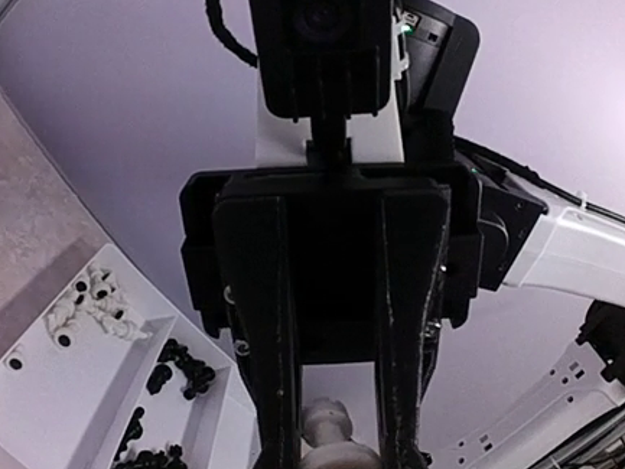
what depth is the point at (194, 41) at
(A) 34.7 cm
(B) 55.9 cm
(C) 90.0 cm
(B) 55.9 cm
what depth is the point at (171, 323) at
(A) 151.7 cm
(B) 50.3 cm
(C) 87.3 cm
(B) 50.3 cm
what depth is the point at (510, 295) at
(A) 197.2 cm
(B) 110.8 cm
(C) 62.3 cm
(C) 62.3 cm
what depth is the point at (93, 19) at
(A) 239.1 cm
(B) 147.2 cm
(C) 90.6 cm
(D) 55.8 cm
(D) 55.8 cm
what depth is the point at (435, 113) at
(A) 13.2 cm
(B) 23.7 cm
(B) 23.7 cm
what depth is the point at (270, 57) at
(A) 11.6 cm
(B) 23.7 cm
(A) 11.6 cm
